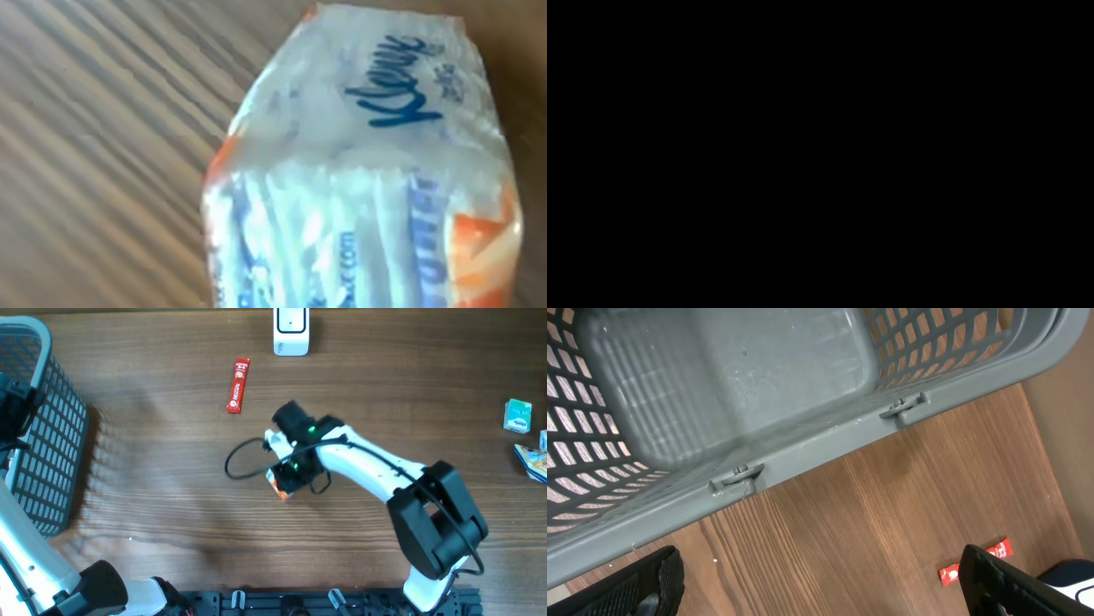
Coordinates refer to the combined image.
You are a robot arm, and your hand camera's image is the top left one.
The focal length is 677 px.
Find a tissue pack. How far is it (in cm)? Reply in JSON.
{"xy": [364, 236], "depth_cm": 6.0}
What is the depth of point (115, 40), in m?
0.138
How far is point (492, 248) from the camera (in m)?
0.060
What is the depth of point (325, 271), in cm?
6.0
